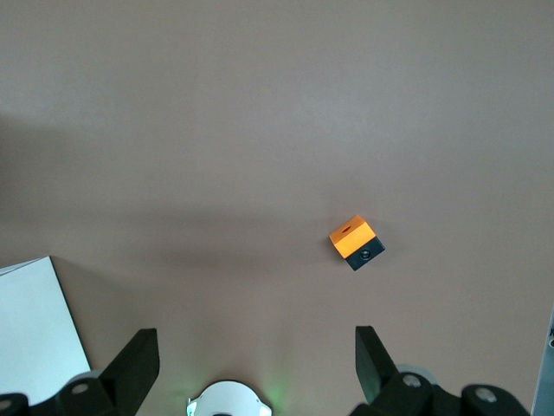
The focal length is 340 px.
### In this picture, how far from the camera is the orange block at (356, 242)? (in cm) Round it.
Approx. 61 centimetres.

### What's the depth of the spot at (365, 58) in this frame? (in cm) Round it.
Approx. 63 centimetres.

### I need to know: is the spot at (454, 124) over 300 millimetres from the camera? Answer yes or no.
Yes.

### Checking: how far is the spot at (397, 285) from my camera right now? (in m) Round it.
Approx. 0.70 metres.

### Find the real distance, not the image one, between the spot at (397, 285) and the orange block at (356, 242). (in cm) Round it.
Approx. 17 centimetres.

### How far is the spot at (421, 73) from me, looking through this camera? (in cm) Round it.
Approx. 63 centimetres.

